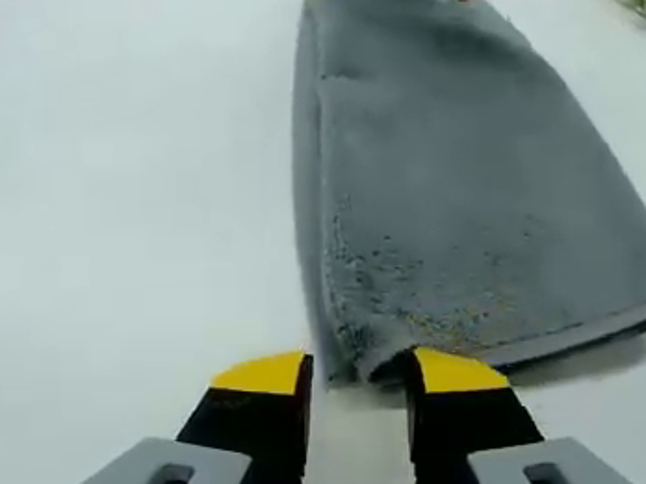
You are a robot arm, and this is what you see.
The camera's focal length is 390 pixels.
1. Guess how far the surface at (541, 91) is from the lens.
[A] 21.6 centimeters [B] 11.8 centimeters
[A]
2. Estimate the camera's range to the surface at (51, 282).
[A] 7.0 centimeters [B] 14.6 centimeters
[B]
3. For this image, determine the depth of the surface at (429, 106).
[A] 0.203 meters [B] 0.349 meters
[A]
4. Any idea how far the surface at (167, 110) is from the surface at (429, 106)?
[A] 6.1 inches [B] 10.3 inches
[A]
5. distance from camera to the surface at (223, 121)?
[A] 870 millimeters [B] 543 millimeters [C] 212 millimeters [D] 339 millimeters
[C]
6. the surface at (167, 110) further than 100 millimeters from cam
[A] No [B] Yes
[B]
